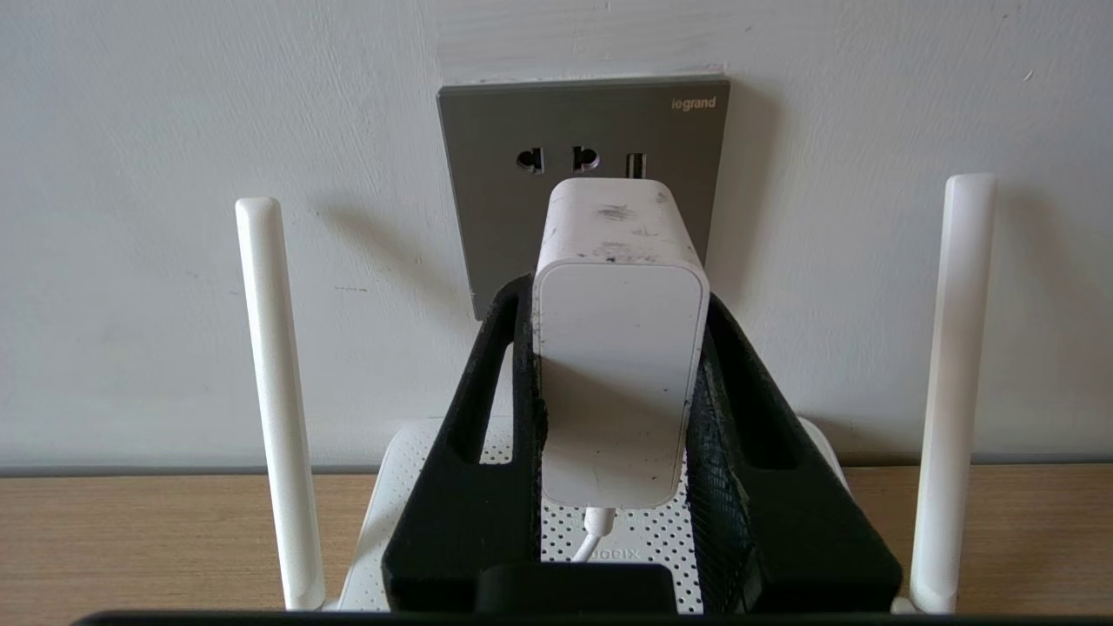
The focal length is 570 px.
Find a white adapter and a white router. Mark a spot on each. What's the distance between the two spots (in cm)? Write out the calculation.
White adapter: pixel (620, 279), depth ≈ 9.3 cm
White router: pixel (658, 531), depth ≈ 23.4 cm
Difference in the image plane ≈ 10.0 cm
Depth difference = 23.4 - 9.3 = 14.1 cm
Distance = √(difference in the image plane² + depth difference²) = √(10.0² + 14.1²) = 17.3 cm
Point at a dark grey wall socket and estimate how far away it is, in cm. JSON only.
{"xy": [535, 133], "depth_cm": 16.2}
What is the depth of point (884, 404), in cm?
24.0
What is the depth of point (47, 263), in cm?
20.8
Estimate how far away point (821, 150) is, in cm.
17.2
